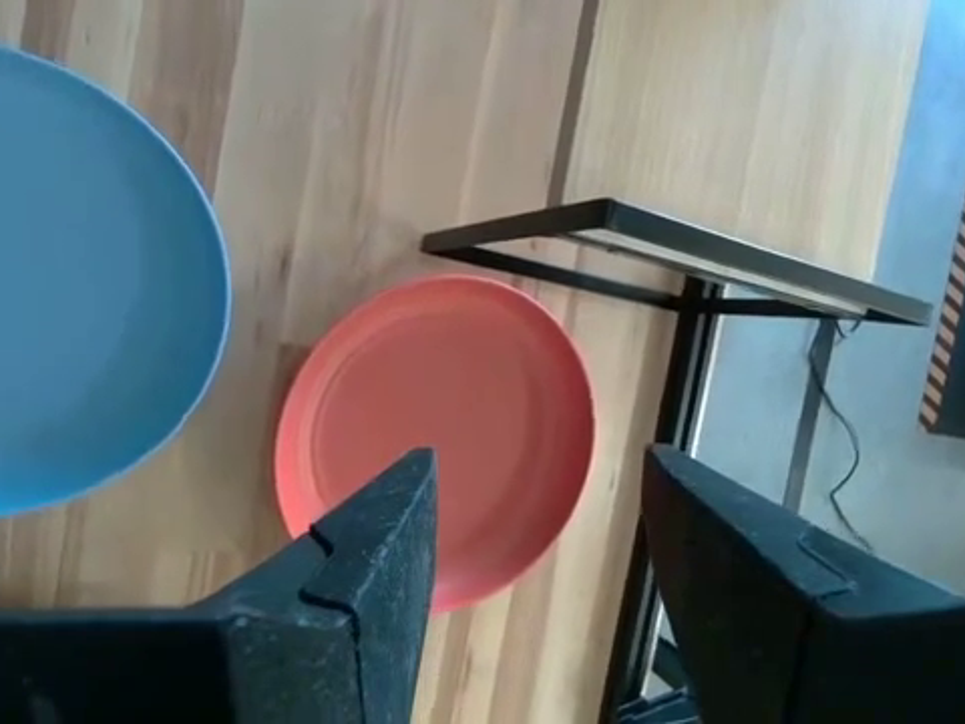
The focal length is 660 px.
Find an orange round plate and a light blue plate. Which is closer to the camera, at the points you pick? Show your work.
Orange round plate: at (443, 373), depth ≈ 39.5 cm
Light blue plate: at (33, 294), depth ≈ 30.3 cm
Depths: 30.3 < 39.5
Answer: light blue plate
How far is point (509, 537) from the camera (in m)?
0.415
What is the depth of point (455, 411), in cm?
40.2
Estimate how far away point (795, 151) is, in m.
0.304
